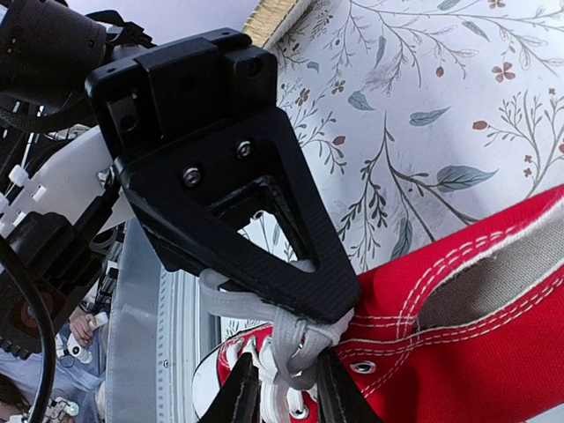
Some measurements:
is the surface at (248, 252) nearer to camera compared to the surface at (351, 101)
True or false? true
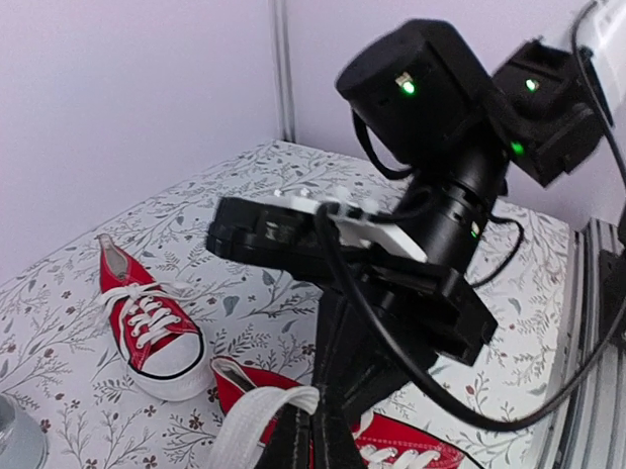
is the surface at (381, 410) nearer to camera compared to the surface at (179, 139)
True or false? true
